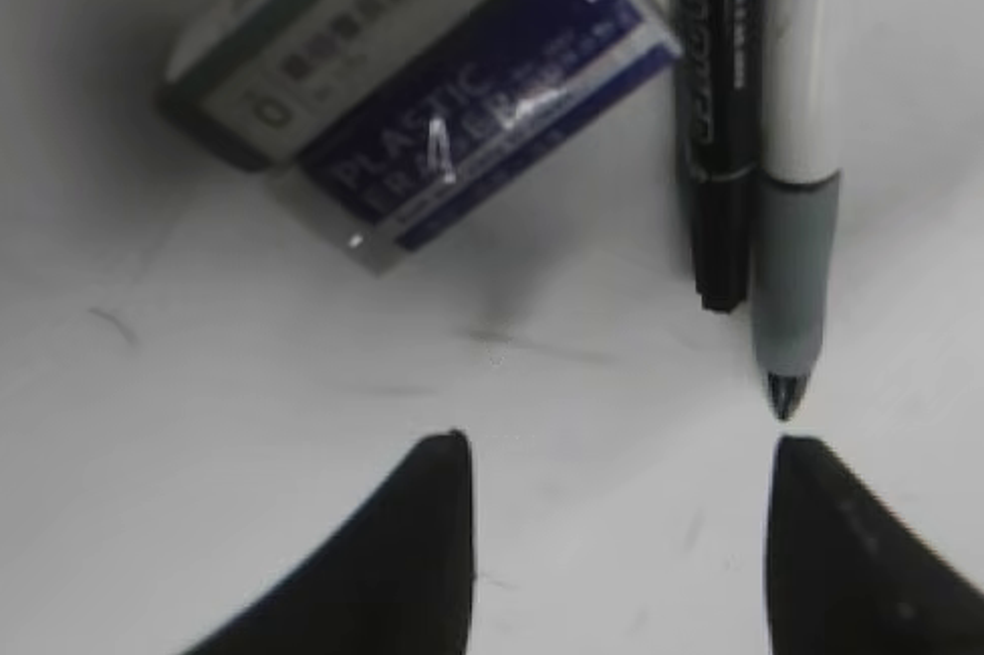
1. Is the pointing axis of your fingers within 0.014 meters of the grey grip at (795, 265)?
No.
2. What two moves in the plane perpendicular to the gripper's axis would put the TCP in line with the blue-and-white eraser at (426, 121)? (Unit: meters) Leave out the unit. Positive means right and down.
-0.023, -0.048
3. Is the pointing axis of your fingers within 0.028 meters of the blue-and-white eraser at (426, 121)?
No.
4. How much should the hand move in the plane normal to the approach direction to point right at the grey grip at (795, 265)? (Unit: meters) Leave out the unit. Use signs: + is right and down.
0.026, -0.021
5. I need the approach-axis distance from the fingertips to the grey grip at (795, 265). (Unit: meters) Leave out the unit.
0.036
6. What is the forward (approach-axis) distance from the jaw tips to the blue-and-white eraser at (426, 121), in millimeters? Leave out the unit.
14
